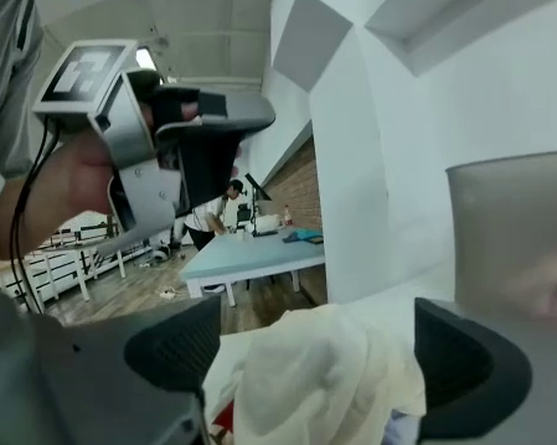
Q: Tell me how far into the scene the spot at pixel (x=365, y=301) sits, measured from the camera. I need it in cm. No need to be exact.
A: 33
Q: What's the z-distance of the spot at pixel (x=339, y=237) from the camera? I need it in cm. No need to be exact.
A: 63
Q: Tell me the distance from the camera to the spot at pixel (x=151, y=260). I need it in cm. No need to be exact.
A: 388
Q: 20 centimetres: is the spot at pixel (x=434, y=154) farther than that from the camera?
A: Yes.
